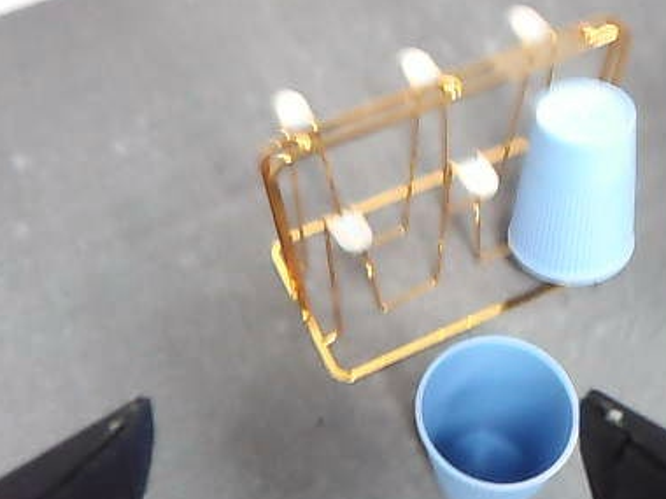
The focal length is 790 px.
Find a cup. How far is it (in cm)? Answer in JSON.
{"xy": [573, 205], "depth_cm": 48.3}
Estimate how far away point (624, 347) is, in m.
0.547
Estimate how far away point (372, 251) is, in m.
0.603
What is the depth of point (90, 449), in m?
0.108
